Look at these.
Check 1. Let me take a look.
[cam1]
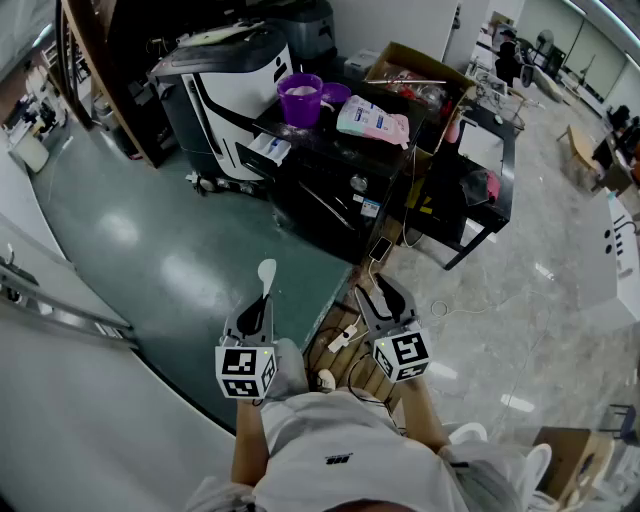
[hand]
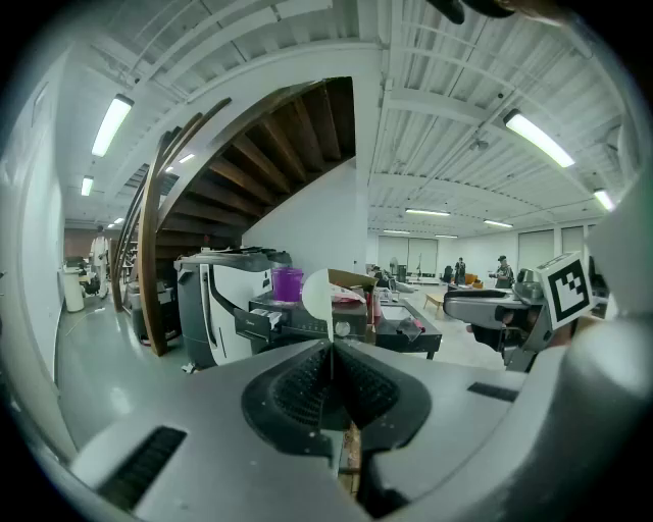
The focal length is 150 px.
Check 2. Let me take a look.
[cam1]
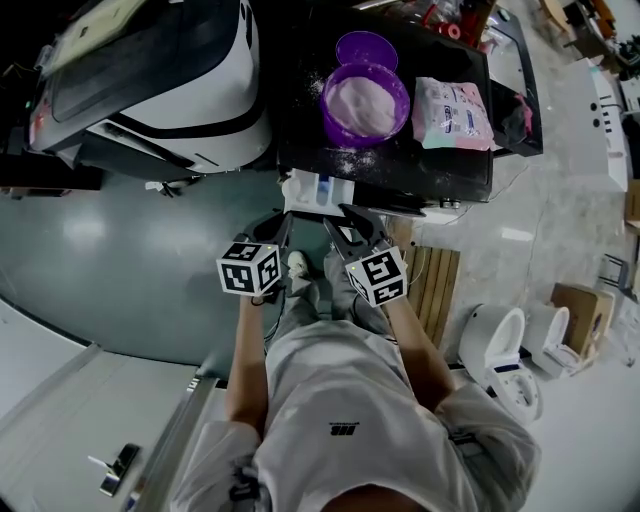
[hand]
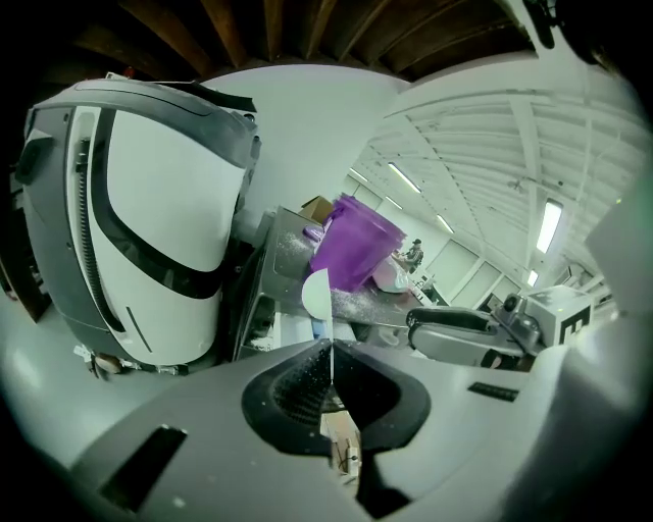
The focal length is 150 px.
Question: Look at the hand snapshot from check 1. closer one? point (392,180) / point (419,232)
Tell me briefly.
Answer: Point (392,180), I think.

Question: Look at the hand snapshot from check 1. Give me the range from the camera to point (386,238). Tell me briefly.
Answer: Estimated at 17 feet.

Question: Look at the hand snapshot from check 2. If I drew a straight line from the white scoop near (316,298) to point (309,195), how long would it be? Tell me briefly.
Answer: Best guess: 5 feet.

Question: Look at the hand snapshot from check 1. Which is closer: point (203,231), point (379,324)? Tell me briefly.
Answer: It looks like point (379,324) is nearer.

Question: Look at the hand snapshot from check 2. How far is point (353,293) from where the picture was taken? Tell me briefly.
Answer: 1 foot or so.

